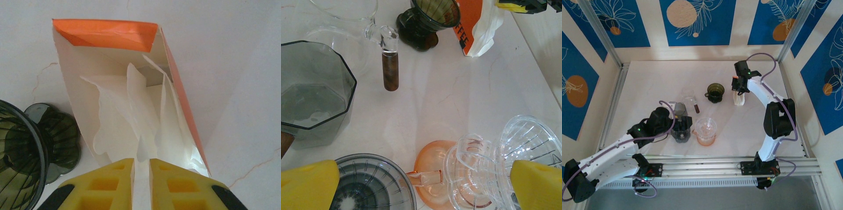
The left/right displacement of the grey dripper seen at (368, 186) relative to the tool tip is 61 mm left.
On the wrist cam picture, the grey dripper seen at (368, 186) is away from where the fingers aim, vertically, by 94 mm down.
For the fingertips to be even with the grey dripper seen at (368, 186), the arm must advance 64 mm.
